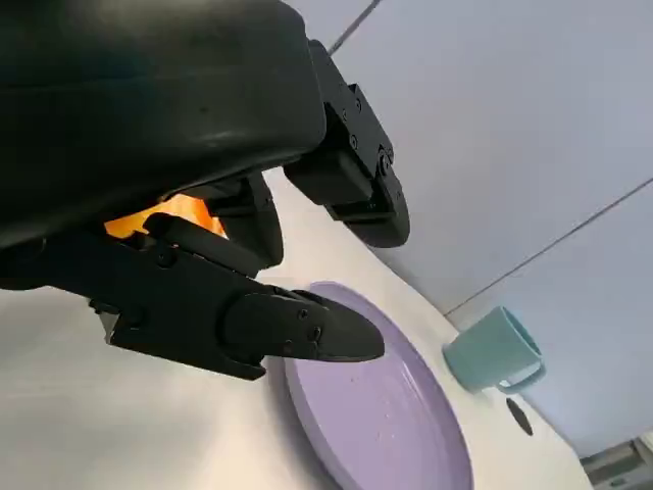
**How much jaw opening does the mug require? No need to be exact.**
0.10 metres

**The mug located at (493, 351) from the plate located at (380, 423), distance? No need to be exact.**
0.22 metres

